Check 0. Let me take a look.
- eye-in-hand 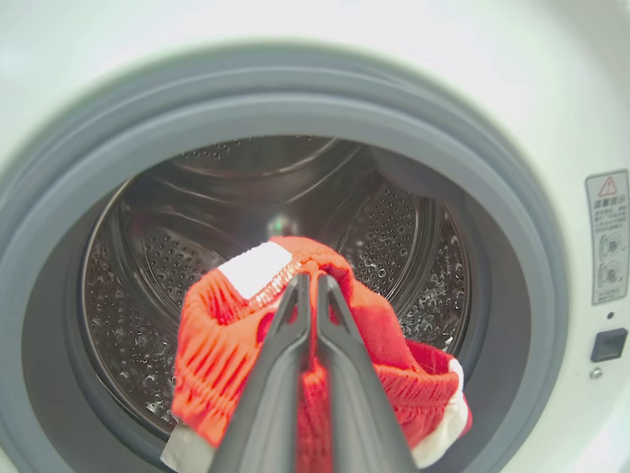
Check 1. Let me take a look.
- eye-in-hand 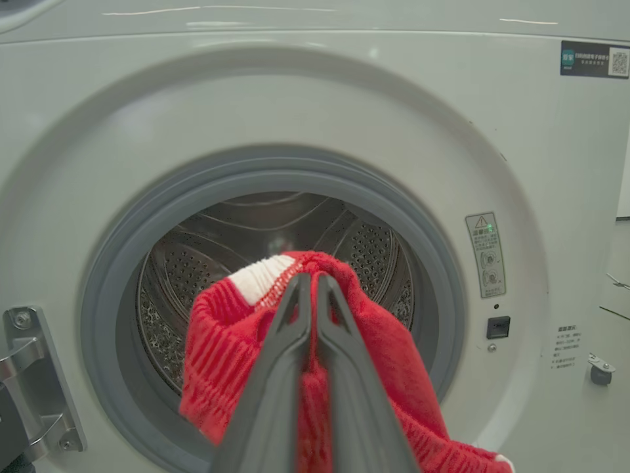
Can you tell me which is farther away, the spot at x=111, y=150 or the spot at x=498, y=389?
The spot at x=498, y=389
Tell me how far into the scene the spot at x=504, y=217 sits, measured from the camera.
~25.4 cm
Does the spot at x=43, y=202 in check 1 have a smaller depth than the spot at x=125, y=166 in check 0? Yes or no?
No
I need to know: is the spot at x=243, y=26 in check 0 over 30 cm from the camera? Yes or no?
No
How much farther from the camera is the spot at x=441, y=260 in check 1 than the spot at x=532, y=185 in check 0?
12.4 cm
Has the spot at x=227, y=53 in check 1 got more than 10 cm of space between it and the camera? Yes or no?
Yes
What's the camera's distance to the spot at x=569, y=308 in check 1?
~26.2 cm
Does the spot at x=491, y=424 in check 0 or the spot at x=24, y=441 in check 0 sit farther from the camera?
The spot at x=491, y=424 in check 0
